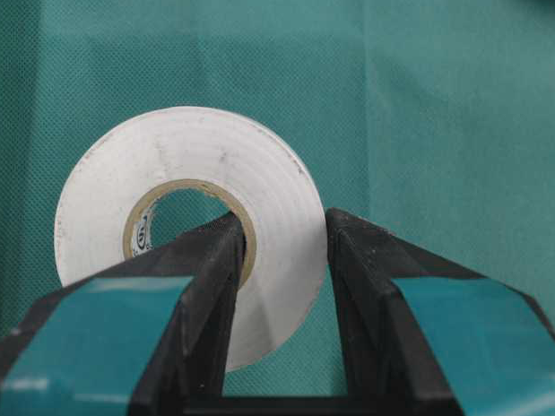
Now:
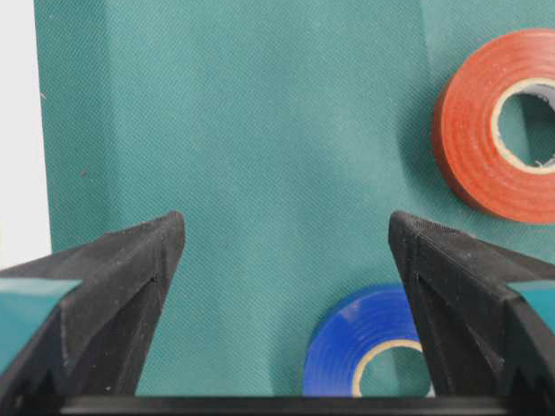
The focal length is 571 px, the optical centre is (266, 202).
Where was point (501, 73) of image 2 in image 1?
hidden
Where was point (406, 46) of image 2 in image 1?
hidden
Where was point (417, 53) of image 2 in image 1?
hidden
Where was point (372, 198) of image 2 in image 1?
out of view
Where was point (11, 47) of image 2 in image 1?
out of view
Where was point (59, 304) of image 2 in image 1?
on the gripper
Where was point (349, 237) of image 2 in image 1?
out of view
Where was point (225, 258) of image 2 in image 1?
out of view
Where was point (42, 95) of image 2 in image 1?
out of view
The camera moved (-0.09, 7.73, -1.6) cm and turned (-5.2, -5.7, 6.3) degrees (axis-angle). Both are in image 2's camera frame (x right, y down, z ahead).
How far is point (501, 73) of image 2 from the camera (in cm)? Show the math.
Same point in image 1: hidden, so can't triangulate
Depth by eye ≈ 21.4 cm
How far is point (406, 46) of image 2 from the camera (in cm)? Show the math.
Same point in image 1: hidden, so can't triangulate
Depth by eye ≈ 23.4 cm
